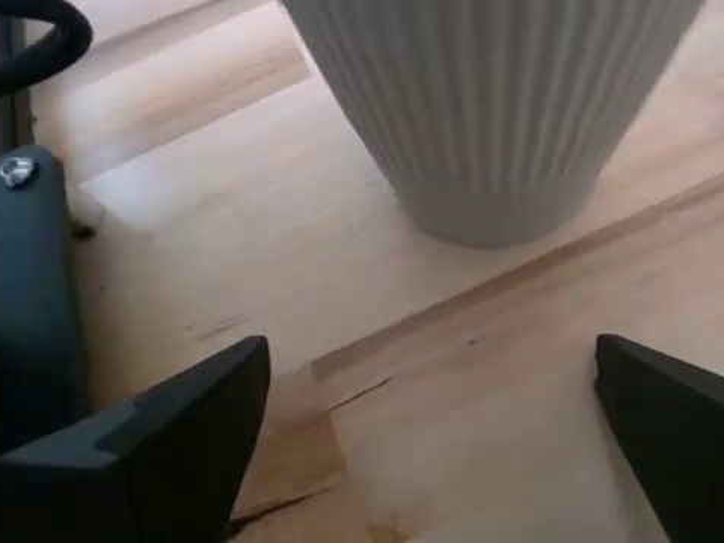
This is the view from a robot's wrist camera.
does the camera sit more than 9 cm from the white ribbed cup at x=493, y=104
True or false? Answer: false
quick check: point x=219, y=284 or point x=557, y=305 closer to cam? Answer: point x=557, y=305
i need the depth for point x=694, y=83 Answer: 13.2 cm
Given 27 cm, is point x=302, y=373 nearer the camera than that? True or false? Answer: true
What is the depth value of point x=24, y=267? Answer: 13.1 cm
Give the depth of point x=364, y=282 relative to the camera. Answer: 13.2 cm
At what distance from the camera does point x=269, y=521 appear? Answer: 11.4 cm
